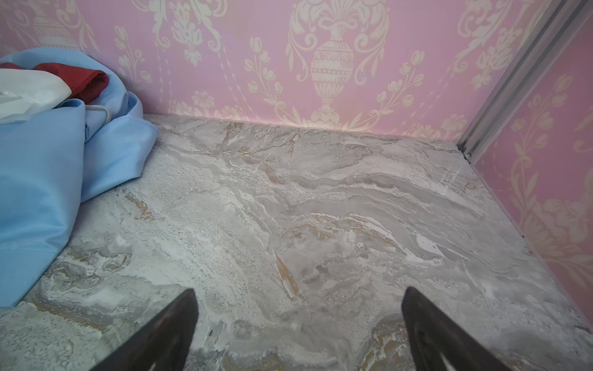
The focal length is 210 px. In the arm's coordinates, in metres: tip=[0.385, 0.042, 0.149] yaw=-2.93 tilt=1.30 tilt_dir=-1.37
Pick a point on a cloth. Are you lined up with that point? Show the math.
Cloth: pixel (56, 170)
Where the gripper would land if it went straight down: (289, 362)
Error right in the picture ≈ -0.284 m
Error up in the picture ≈ 0.158 m
Picture right, in the arm's axes = (cos(yaw), sin(yaw)) = (cos(-2.93), sin(-2.93)) = (-0.978, -0.210)
Picture up, in the arm's axes = (-sin(yaw), cos(yaw)) = (0.210, -0.978)
Move = error right × picture right + error up × picture up = -0.284 × (-0.978, -0.210) + 0.158 × (0.210, -0.978) = (0.311, -0.095) m
Goal = tip + move = (0.385, 0.042) + (0.311, -0.095) = (0.696, -0.053) m
Length of the move = √(0.311² + (-0.095)²) = 0.325 m
Lined up (within 0.02 m)? 0.325 ≥ 0.02, so no
